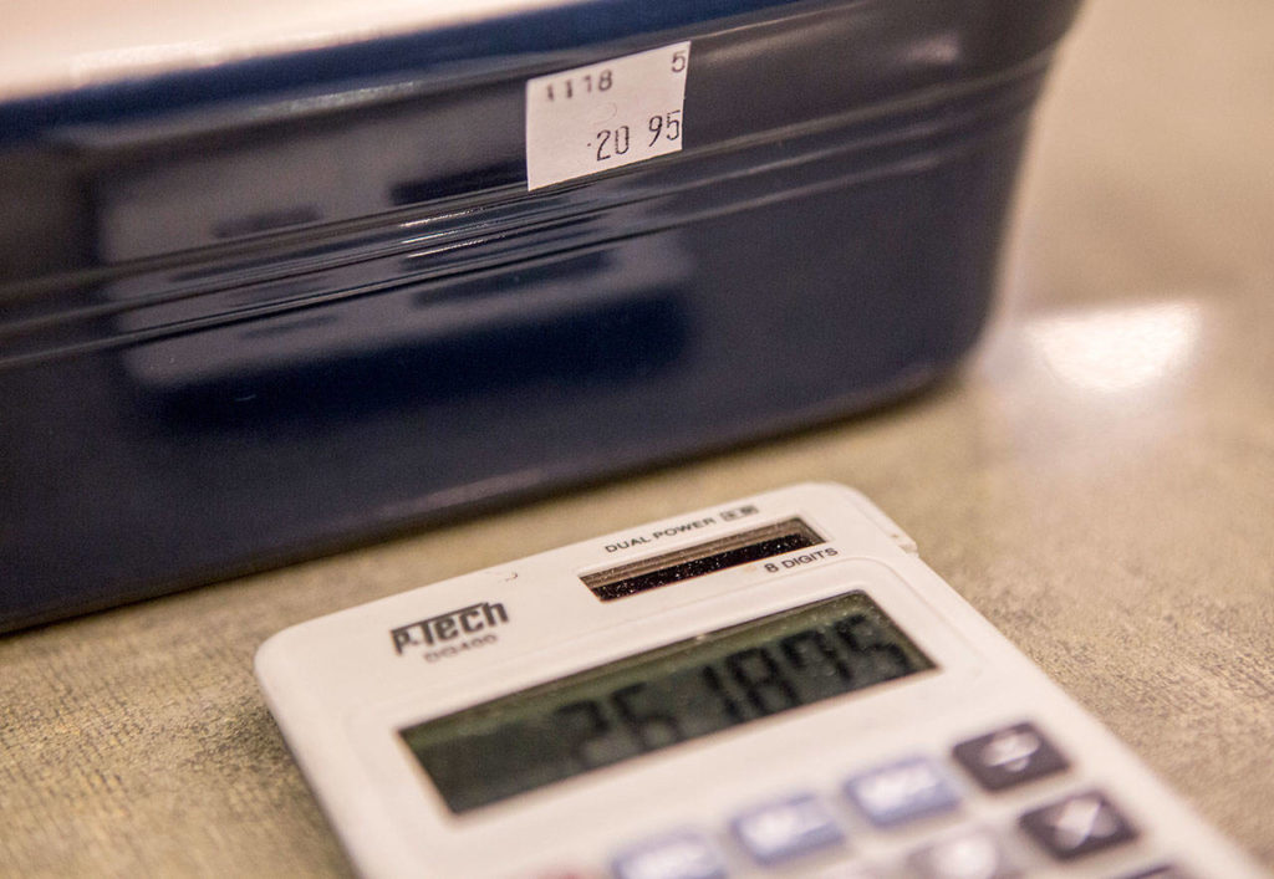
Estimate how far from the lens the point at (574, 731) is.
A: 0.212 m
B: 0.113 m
A
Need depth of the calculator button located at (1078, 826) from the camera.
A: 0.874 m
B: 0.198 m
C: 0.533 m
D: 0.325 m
B
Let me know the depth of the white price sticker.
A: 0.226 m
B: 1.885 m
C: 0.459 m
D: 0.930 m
A
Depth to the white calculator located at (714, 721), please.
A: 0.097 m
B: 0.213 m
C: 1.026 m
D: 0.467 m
B
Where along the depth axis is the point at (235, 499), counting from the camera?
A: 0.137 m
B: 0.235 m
B
